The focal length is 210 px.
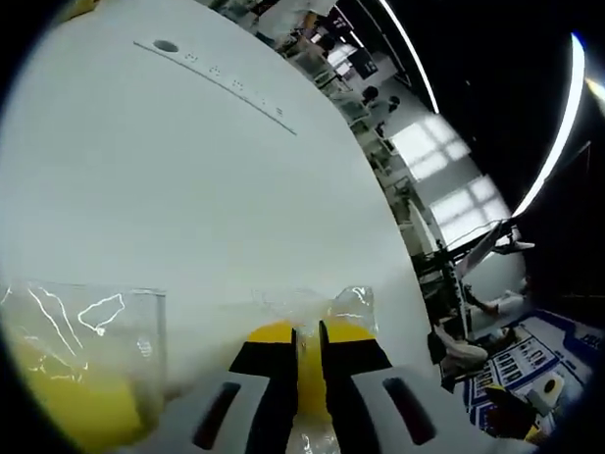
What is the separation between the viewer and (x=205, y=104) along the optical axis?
0.567 feet

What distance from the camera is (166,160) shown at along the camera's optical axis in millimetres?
117

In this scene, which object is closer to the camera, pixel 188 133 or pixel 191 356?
pixel 191 356

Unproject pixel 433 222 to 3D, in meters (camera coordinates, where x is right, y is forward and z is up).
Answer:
(2.966, 4.024, 0.106)

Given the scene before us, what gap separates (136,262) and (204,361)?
6.2 centimetres

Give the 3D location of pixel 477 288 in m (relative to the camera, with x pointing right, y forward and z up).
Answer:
(3.609, 3.029, -1.304)

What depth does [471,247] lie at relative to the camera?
1.936ft

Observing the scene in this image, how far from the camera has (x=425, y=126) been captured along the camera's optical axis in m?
4.40

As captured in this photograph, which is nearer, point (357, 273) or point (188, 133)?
point (188, 133)

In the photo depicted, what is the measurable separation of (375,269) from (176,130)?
311 millimetres

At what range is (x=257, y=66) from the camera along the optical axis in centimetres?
34.8

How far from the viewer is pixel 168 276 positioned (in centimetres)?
9.2

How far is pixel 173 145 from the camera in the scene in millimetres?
126

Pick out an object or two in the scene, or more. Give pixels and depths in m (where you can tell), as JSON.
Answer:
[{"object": "clear bag", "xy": [85, 318]}, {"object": "white table", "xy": [188, 175], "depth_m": 0.129}, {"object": "soft yellow block", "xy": [308, 381], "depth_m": 0.116}]

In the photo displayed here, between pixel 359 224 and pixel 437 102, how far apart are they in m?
5.80

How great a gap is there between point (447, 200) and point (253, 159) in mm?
5022

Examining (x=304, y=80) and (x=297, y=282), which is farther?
(x=304, y=80)

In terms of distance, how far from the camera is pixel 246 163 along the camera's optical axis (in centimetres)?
18.5
